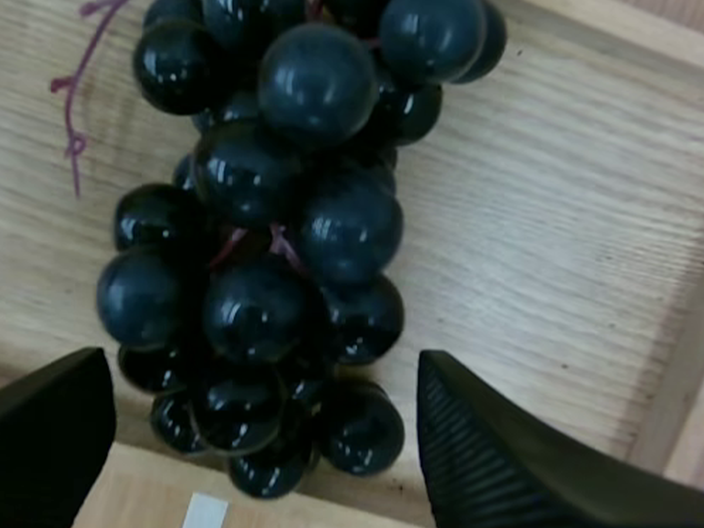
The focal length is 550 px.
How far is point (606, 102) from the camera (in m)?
0.156
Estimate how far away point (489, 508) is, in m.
0.077
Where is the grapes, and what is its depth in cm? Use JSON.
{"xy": [281, 204], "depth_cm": 10.3}
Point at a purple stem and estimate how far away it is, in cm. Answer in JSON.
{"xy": [98, 34], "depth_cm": 14.5}
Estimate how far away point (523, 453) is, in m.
0.070
